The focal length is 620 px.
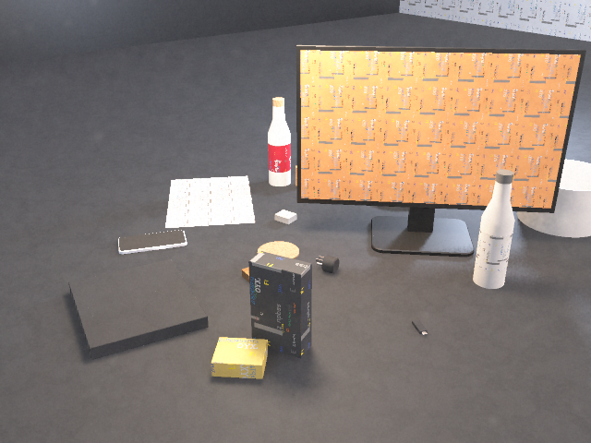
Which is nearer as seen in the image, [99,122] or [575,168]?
[575,168]

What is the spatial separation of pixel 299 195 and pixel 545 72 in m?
0.559

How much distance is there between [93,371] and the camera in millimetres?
999

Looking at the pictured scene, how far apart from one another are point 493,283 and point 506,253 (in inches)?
2.63

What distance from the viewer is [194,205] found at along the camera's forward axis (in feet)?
5.144

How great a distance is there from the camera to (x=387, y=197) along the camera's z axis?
137.0 centimetres

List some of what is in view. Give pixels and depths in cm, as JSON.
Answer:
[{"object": "coaster", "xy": [281, 249], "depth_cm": 135.0}, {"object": "block", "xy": [285, 217], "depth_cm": 146.4}, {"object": "bottle", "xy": [495, 235], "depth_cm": 116.3}]

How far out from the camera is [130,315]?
3.599ft

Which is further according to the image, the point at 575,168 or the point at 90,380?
the point at 575,168

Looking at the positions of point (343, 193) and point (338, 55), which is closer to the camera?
point (338, 55)

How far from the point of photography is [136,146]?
197.2 cm

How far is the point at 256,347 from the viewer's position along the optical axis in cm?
100.7

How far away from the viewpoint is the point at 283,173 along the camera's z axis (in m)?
1.660

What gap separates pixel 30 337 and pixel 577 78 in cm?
112.4

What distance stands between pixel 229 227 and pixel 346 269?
0.323 m

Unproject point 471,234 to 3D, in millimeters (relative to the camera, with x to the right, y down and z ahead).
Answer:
(399, 30, 1417)

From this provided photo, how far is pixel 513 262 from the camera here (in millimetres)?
1304

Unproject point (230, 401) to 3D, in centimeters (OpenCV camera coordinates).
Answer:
(-9.7, 27.0, 93.5)
